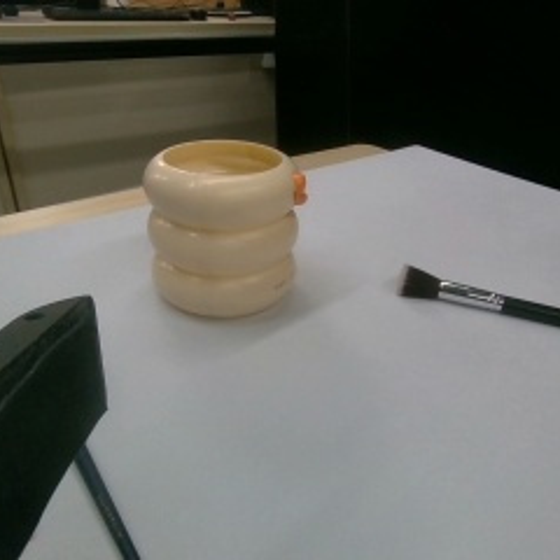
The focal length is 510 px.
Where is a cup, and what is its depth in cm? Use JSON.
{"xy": [225, 185], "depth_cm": 29.7}
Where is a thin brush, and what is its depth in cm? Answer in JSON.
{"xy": [423, 285], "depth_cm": 37.5}
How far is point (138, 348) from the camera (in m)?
0.31
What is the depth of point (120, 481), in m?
0.23
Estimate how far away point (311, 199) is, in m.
0.54
